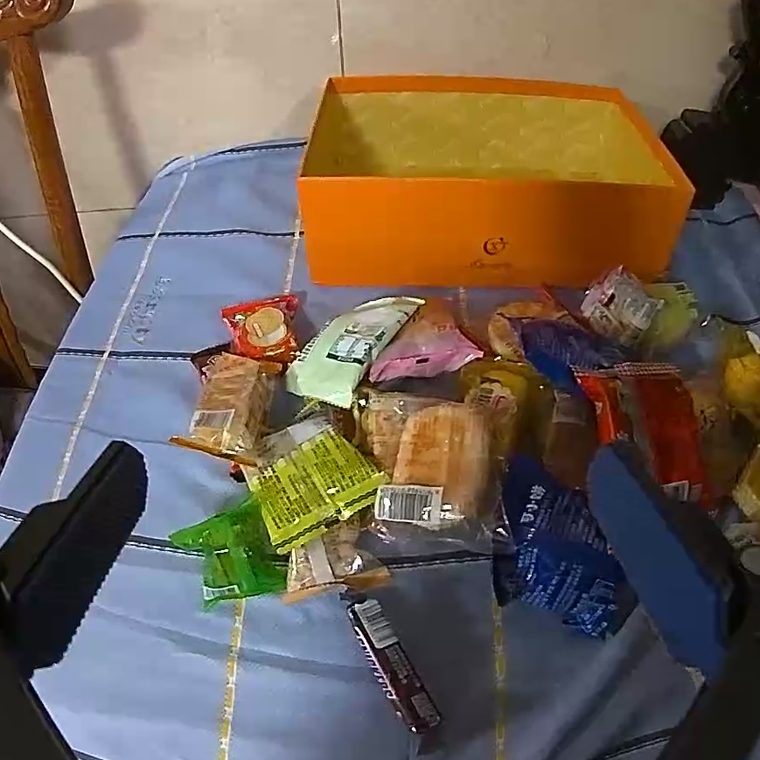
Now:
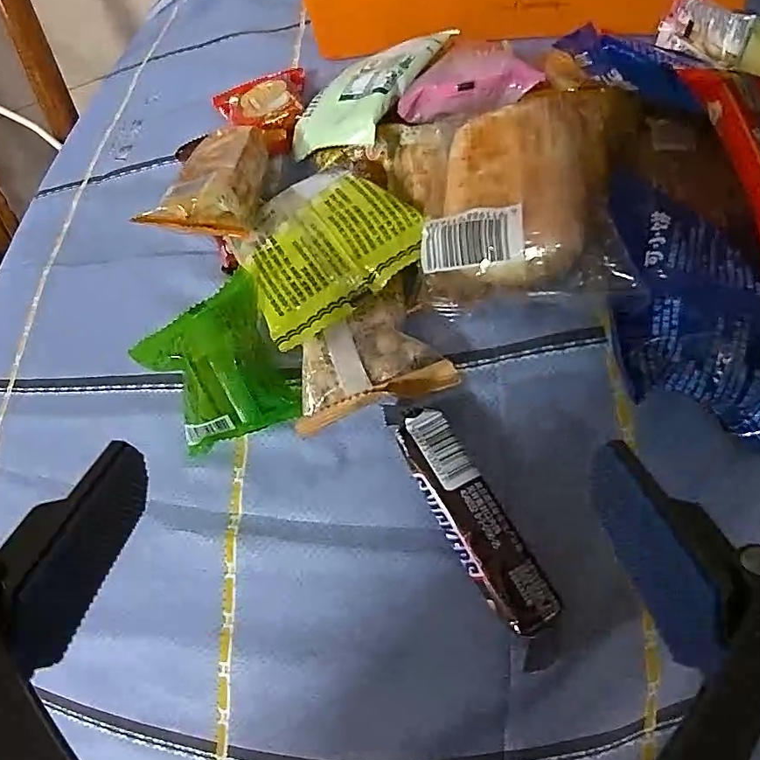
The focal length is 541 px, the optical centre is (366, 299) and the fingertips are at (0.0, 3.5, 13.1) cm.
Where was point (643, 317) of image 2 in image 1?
[512, 556]
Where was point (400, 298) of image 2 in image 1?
[357, 523]
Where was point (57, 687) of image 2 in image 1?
[92, 751]
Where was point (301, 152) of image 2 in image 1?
[292, 388]
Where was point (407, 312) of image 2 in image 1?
[360, 530]
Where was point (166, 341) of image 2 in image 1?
[196, 534]
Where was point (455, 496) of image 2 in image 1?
[382, 652]
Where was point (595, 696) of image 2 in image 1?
out of view
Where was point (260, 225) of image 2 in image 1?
[263, 454]
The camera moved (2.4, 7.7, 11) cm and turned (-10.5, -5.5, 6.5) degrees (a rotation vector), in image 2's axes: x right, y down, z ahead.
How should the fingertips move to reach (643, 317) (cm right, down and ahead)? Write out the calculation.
Same point in image 1: (512, 556)
Lens distortion: too large to triangulate
Depth ≈ 17.6 cm
Right of the camera ≈ 9.9 cm
Down from the camera ≈ 0.6 cm
Offset = (right, down, depth) − fingertips = (9.9, 0.6, 17.6) − (0.0, 3.5, 13.1) = (9.9, -2.9, 4.5) cm
Is that point where the fingertips would close? no
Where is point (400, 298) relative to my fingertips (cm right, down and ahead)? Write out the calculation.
Same point in image 1: (357, 523)
Lens distortion: too large to triangulate
Depth ≈ 22.2 cm
Right of the camera = (x − centre x) × depth ÷ focal length = (400 − 366) × 22.2 ÷ 541 = 1.4 cm
Down from the camera = (y − centre y) × depth ÷ focal length = (298 − 299) × 22.2 ÷ 541 = 0.0 cm
Offset = (right, down, depth) − fingertips = (1.4, 0.0, 22.2) − (0.0, 3.5, 13.1) = (1.4, -3.5, 9.1) cm
Is that point where the fingertips would close? no
